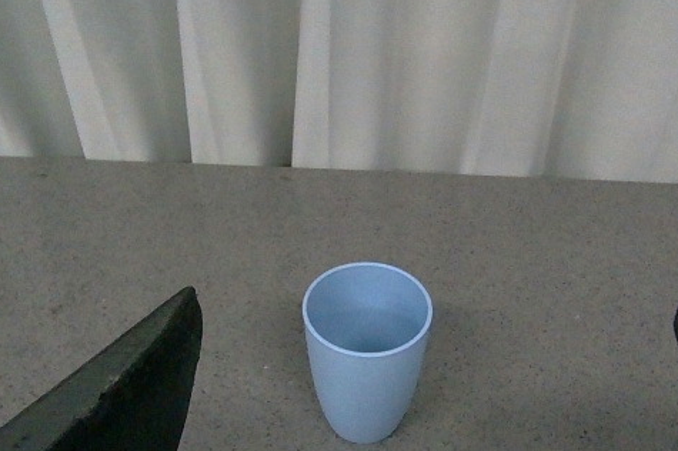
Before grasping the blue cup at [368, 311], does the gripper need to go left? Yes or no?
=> Yes.
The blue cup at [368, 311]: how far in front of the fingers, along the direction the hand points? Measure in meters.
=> 0.221 meters.
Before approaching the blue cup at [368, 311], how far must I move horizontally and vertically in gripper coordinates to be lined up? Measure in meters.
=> Left 0.016 meters, down 0.201 meters.
